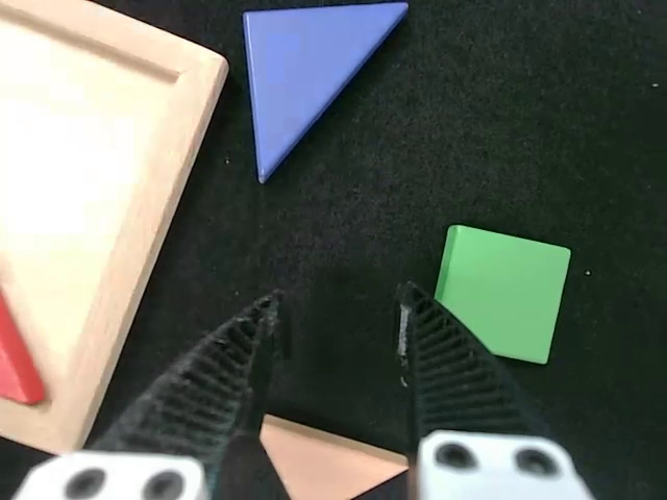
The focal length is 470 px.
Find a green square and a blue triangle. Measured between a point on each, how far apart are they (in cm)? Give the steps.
Green square: at (502, 295), depth ≈ 13.9 cm
Blue triangle: at (303, 68), depth ≈ 13.6 cm
Gap across the image ≈ 8.8 cm
Depth gap = 13.9 − 13.6 = 0.3 cm
Distance = √(gap across the image² + depth gap²) = √(8.8² + 0.3²) = 8.8 cm
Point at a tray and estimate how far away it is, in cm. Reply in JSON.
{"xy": [95, 188], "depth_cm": 14.1}
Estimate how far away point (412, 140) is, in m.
0.146
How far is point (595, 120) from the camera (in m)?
0.148
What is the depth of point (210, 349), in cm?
10.3
